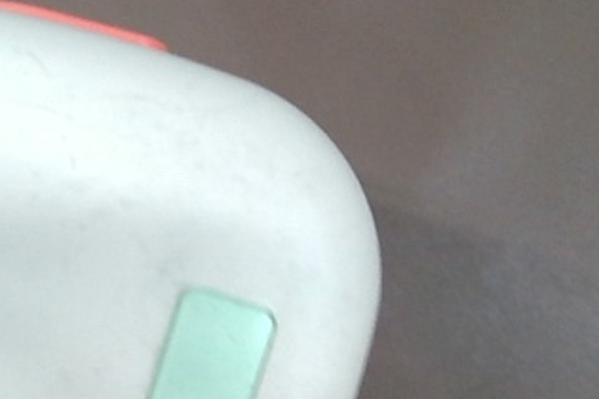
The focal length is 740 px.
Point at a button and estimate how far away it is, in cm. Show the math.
Location: (208, 377)
Endpoints: (158, 364), (256, 396)
Apparent span = √((256 − 158)² + (396 − 364)²) = 103 px
Actual span ≈ 2.7 cm
Depth = focal length × actual span ÷ apparent span = 740 × 2.7 ÷ 103 = 19.4 cm
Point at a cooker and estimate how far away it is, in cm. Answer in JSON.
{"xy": [40, 293], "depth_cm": 19.8}
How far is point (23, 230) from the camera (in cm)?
19.8
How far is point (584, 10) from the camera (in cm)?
34.4
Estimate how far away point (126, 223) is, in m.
0.195
